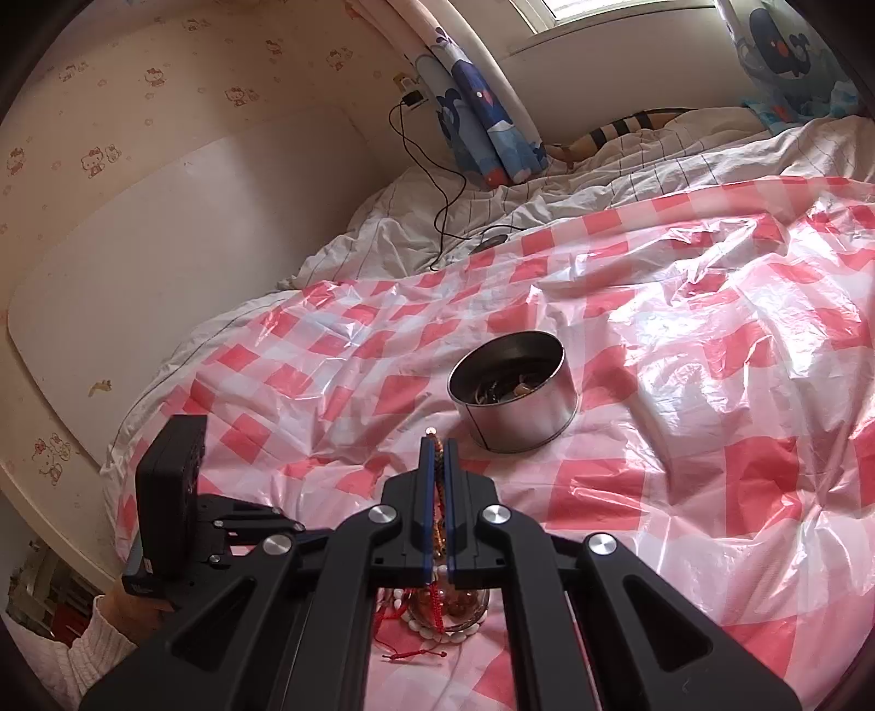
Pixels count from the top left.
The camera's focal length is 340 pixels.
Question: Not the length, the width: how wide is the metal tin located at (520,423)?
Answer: 3.5 inches

